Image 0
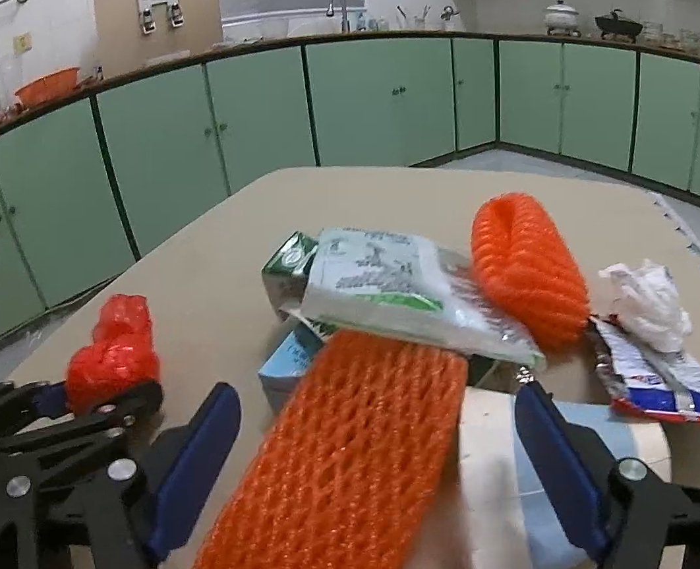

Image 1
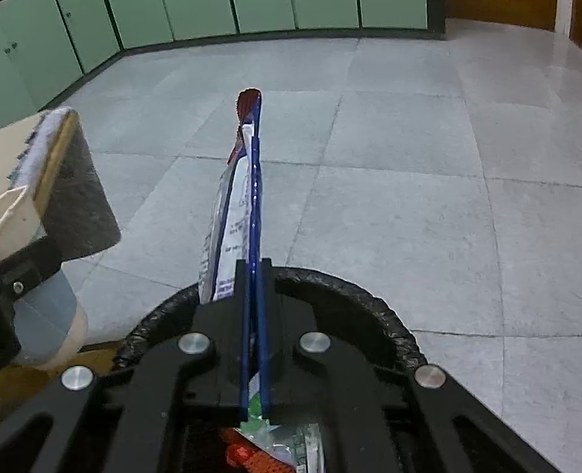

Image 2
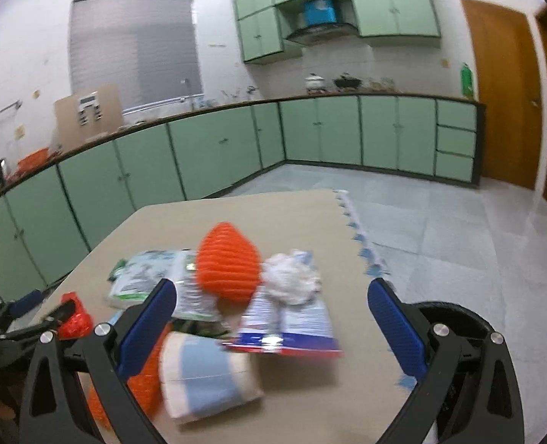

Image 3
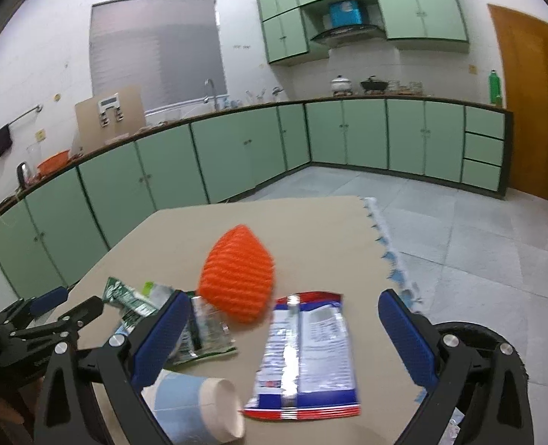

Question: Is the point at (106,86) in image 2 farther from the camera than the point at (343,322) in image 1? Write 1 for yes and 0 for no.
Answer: 1

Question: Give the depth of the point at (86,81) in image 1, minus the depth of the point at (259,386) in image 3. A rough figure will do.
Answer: 69 in

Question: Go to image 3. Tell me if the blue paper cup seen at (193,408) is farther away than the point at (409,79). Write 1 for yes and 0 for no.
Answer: 0

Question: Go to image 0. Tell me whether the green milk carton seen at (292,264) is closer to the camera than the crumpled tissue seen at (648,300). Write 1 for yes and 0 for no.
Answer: 0

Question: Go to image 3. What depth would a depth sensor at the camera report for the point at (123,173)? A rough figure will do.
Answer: 49 in

